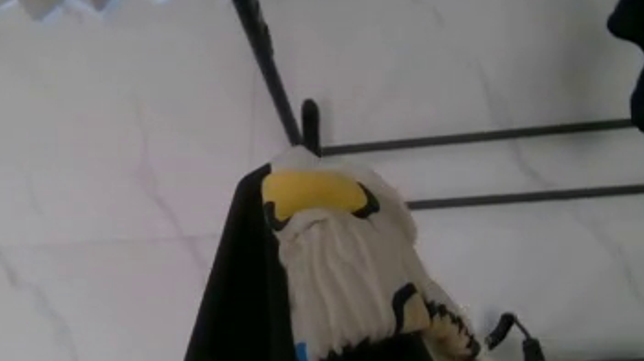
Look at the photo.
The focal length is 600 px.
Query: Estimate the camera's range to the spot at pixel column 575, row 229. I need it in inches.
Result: Approximately 46.9 inches
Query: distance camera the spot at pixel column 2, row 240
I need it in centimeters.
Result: Approximately 131.3 centimeters
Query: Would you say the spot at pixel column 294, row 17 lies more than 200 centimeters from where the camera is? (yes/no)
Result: No
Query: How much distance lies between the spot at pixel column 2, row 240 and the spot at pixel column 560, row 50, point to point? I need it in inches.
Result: Approximately 51.7 inches
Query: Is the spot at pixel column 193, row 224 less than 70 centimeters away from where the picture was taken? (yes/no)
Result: No
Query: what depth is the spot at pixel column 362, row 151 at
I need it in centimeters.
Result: Approximately 130.0 centimeters
